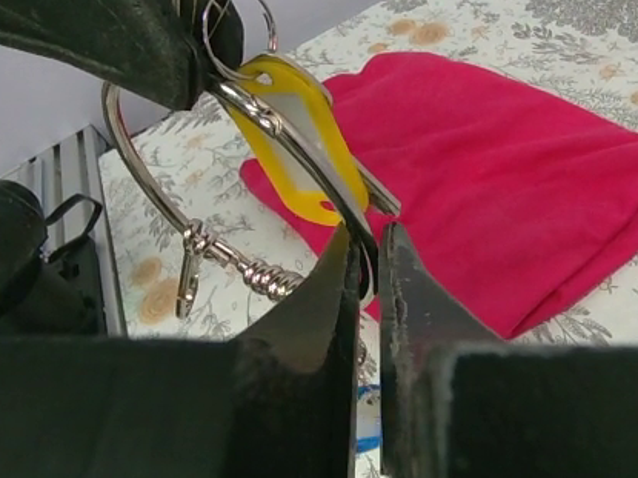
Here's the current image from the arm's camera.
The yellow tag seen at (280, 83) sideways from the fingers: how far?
left 18 millimeters
